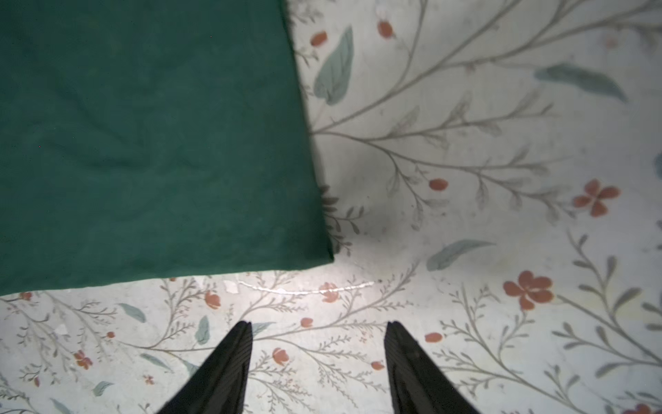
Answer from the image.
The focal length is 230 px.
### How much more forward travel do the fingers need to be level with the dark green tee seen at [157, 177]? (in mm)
76

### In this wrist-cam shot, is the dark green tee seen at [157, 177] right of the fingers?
no

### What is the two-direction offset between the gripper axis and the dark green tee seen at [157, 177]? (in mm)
100 to the left, 35 up

